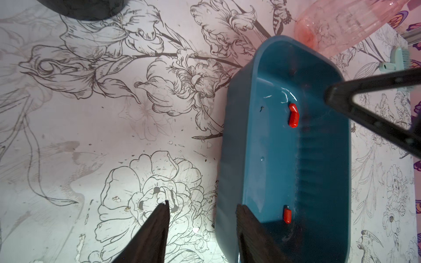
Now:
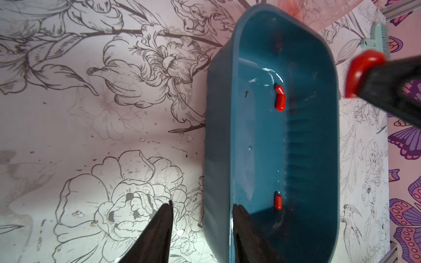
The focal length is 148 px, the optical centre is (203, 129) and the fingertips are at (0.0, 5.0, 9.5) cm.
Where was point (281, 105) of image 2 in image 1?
[294, 122]
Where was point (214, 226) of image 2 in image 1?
[226, 227]
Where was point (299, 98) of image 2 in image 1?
[312, 116]
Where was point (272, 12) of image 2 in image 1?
[287, 42]
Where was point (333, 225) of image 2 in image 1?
[344, 243]
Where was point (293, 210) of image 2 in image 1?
[303, 226]
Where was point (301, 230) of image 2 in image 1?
[310, 246]
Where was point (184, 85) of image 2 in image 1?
[207, 99]
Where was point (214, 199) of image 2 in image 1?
[227, 200]
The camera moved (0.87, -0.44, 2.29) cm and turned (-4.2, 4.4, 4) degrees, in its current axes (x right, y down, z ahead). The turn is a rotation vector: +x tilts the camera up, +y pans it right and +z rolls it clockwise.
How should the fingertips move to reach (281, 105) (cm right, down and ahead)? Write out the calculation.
Same point in image 1: (294, 122)
Lens distortion: small
Without the rotation = (294, 122) rotated by (4.2, -4.4, -4) degrees = (279, 106)
Shift in x = 279 - 281 = -2 px, too small to triangulate
Estimated depth ≈ 21.4 cm
Right of the camera ≈ 11.4 cm
Down from the camera ≈ -3.2 cm
Offset = (right, down, depth) - fingertips = (11.4, -3.2, 21.4) - (0.0, 5.0, 9.5) = (11.4, -8.2, 11.9) cm
If I closed now, would that point be between the fingertips? no
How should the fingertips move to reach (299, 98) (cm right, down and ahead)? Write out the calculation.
Same point in image 1: (312, 116)
Lens distortion: small
Without the rotation = (312, 116) rotated by (4.2, -4.4, -4) degrees = (295, 99)
Shift in x = 295 - 299 = -4 px, too small to triangulate
Estimated depth ≈ 21.1 cm
Right of the camera ≈ 13.8 cm
Down from the camera ≈ -4.2 cm
Offset = (right, down, depth) - fingertips = (13.8, -4.2, 21.1) - (0.0, 5.0, 9.5) = (13.8, -9.2, 11.6) cm
If I closed now, would that point be between the fingertips? no
